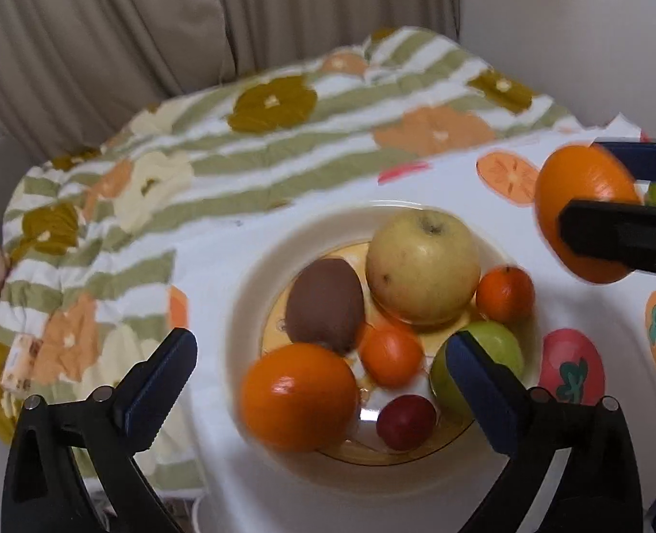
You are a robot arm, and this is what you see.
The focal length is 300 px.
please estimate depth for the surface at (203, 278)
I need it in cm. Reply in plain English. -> In this image, the depth of the surface at (203, 278) is roughly 24.4 centimetres.
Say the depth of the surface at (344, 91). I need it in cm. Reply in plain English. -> The estimated depth of the surface at (344, 91) from the camera is 65.6 centimetres.
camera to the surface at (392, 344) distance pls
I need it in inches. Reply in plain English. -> The estimated depth of the surface at (392, 344) from the camera is 5.9 inches.
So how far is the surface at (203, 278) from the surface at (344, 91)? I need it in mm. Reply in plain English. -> Measured point to point, the surface at (203, 278) and the surface at (344, 91) are 632 millimetres apart.
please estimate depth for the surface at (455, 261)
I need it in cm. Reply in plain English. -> The surface at (455, 261) sits 14.8 centimetres from the camera.
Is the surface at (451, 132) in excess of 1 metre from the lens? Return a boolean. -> False
